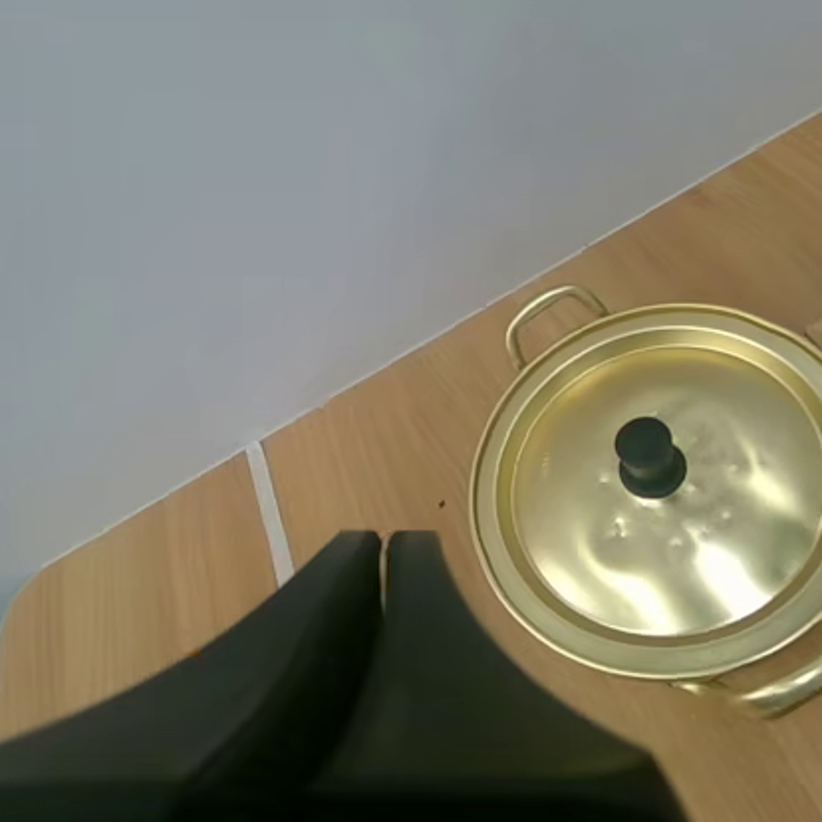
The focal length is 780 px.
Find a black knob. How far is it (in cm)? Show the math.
Pixel: (650, 461)
Opposite edges: (630, 422), (666, 494)
Size in pixels = sqrt((666 - 630)**2 + (494 - 422)**2) = 80 px
Real size ~ 3.4 cm
Depth = focal length * real size / size in pixels = 780 * 3.4 / 80 = 33.1 cm
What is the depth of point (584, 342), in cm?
37.5
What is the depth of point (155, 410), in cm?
47.7
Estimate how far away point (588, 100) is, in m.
0.43
